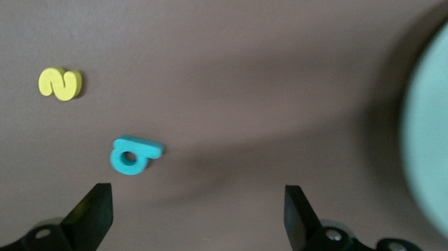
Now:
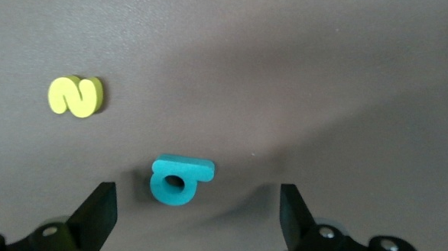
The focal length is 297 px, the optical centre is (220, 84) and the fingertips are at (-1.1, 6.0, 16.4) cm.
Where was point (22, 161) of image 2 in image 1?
[12, 129]
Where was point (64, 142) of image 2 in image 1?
[47, 118]
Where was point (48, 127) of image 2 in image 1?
[35, 105]
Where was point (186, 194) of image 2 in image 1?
[137, 167]
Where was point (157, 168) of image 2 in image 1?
[117, 145]
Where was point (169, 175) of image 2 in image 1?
[126, 151]
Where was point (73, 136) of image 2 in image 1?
[54, 114]
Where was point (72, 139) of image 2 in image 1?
[53, 117]
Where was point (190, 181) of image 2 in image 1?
[141, 158]
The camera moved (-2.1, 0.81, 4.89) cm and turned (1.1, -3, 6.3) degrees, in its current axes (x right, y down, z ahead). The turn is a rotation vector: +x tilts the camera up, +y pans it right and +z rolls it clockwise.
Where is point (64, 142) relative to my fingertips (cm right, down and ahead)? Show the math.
Match in image 1: (47, 118)
Lens distortion: small
With the camera's turn undone = (47, 118) rotated by (-1.1, 3, -6.3) degrees = (72, 140)
Parallax in x = 72 - 64 = 8 px, too small to triangulate
Depth ≈ 15.9 cm
Right of the camera = (x - centre x) * depth / focal length = (64 - 220) * 15.9 / 297 = -8.4 cm
Down from the camera = (y - centre y) * depth / focal length = (142 - 84) * 15.9 / 297 = 3.1 cm
Offset = (right, down, depth) - fingertips = (-8.4, 3.1, 15.9) - (-1.1, 6.0, 16.4) = (-7.3, -2.9, -0.5) cm
Between the fingers? no
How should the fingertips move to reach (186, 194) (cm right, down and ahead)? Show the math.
Match in image 1: (137, 167)
Lens distortion: small
With the camera's turn undone = (137, 167) rotated by (-1.1, 3, -6.3) degrees = (163, 180)
Parallax in x = 163 - 186 = -23 px
Pixels from centre = 163 - 220 = -57 px
Depth = (focal length * move right - pixels from centre * move ahead) / parallax = (297 * (-2.1) - (-57) * 4.89) / (-23) = (-623.7 - (-278.73)) / (-23) = -344.97 / (-23) = 15.0 cm
Right of the camera = (x - centre x) * depth / focal length = (186 - 220) * 15.0 / 297 = -1.7 cm
Down from the camera = (y - centre y) * depth / focal length = (194 - 84) * 15.0 / 297 = 5.6 cm
Offset = (right, down, depth) - fingertips = (-1.7, 5.6, 15.0) - (-1.1, 6.0, 16.4) = (-0.6, -0.4, -1.4) cm
Between the fingers? yes
